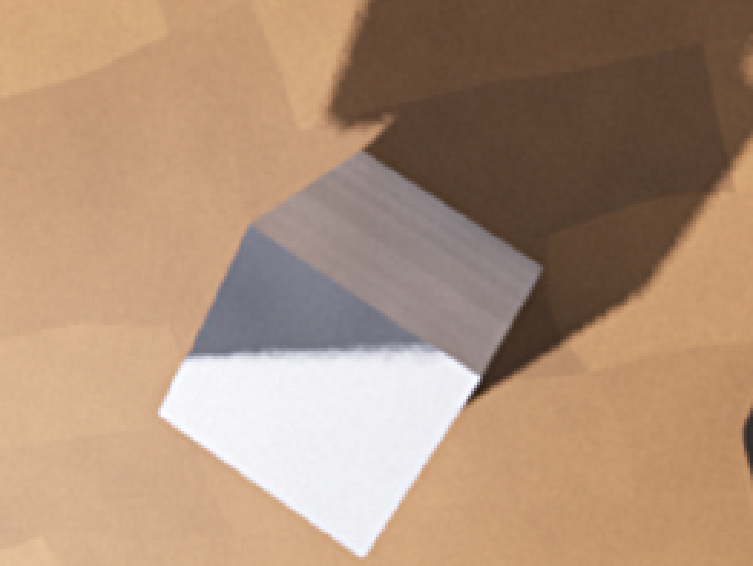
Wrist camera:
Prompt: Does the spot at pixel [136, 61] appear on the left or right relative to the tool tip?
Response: I'm going with left.

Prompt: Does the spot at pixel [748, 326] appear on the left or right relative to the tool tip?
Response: I'm going with right.

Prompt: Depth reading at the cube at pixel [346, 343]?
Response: Close to 9.7 centimetres.

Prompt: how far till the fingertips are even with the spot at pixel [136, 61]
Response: It's 4.7 centimetres.

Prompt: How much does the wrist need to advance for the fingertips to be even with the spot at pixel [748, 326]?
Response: 1.1 centimetres more.

